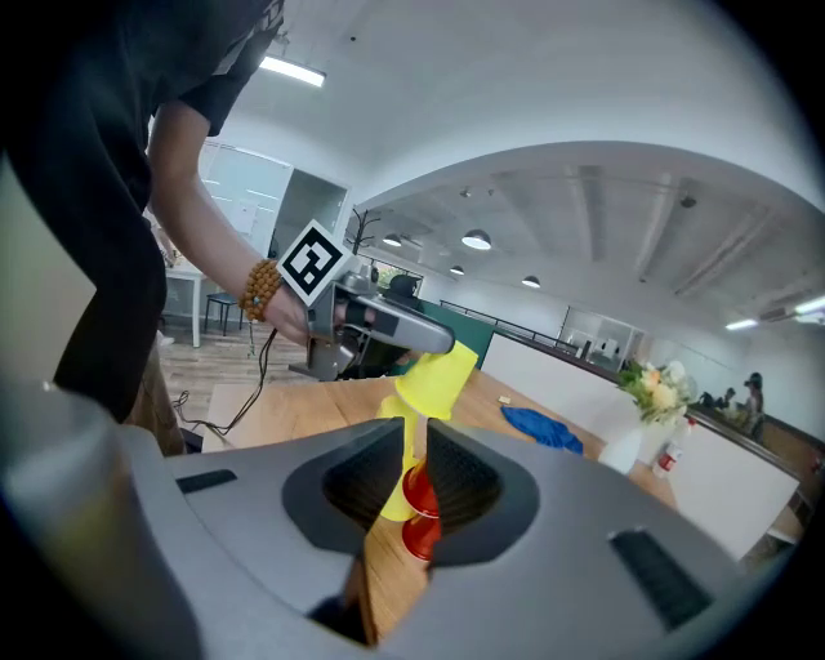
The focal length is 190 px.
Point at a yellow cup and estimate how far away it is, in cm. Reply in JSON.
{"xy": [431, 386], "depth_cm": 17.4}
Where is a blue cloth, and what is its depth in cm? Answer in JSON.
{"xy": [548, 432], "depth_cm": 48.0}
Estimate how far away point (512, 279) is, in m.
5.594
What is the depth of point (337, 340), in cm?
19.8
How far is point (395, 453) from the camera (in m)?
0.094
